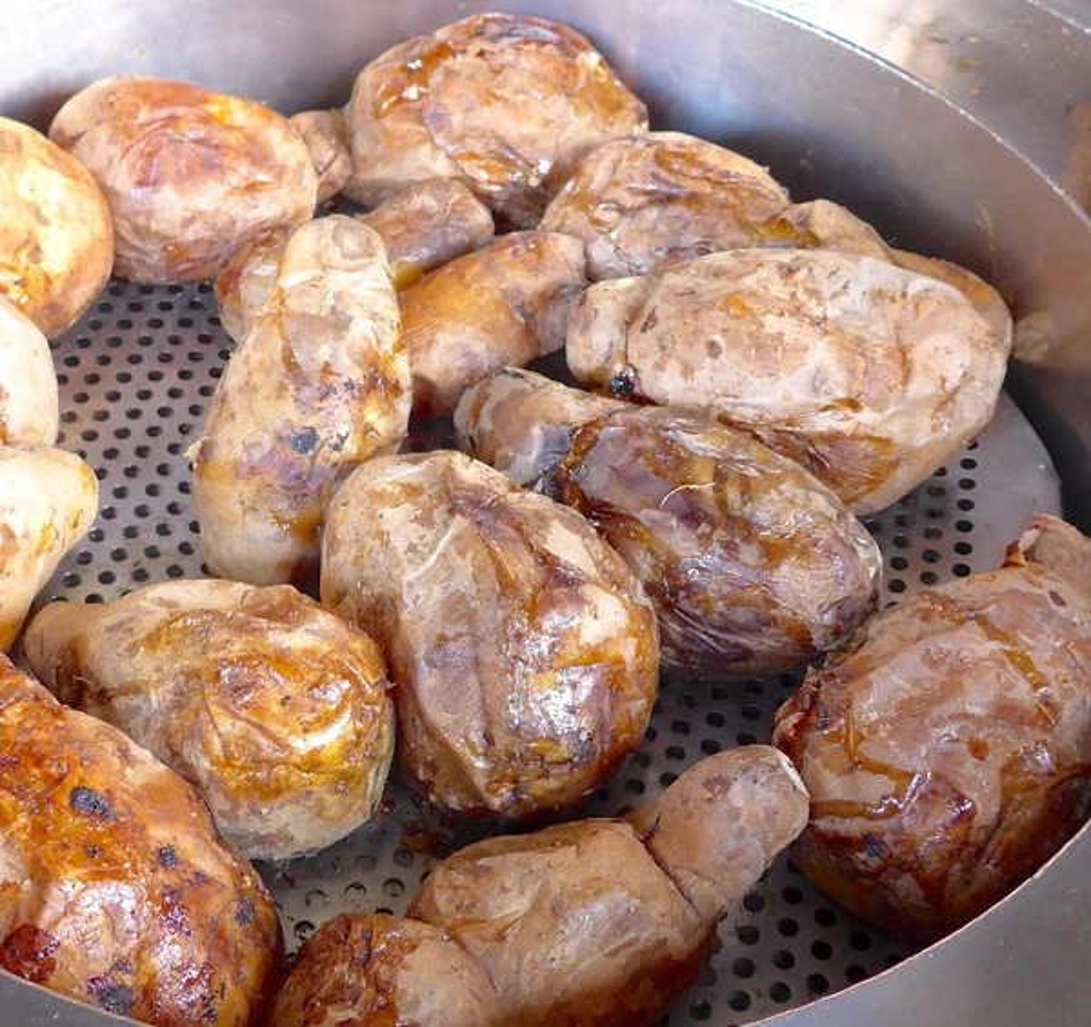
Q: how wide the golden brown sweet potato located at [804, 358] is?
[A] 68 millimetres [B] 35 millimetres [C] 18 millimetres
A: A
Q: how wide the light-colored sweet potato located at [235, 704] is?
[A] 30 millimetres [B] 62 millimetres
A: B
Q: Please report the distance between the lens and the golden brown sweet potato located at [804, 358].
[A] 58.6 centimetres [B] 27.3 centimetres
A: A
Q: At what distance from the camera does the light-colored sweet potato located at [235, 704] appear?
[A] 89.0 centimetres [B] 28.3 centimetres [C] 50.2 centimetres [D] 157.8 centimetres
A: C
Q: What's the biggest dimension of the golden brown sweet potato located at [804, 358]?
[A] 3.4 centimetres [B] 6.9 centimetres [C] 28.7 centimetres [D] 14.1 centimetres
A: D
